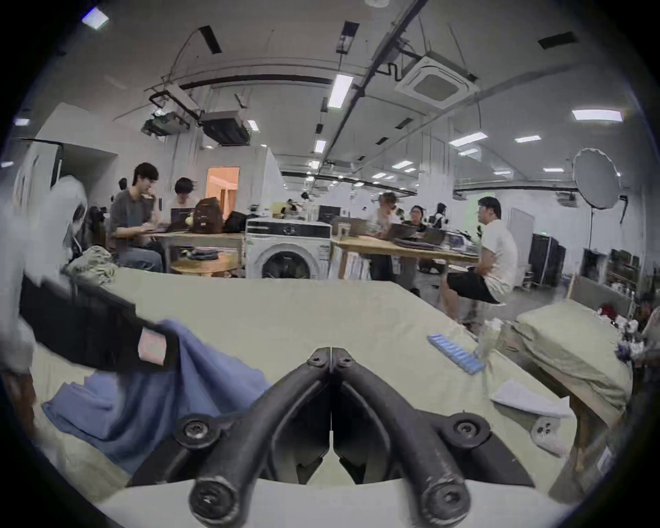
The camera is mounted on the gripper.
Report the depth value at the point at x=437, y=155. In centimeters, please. approx. 526.3cm
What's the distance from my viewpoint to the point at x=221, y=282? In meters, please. approx. 0.828m
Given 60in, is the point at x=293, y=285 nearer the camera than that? yes
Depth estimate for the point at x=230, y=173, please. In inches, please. approx. 208.4in
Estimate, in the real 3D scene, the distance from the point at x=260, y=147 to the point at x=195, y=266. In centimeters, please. approx. 545.3cm
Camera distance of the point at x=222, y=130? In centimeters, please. approx. 392.9cm
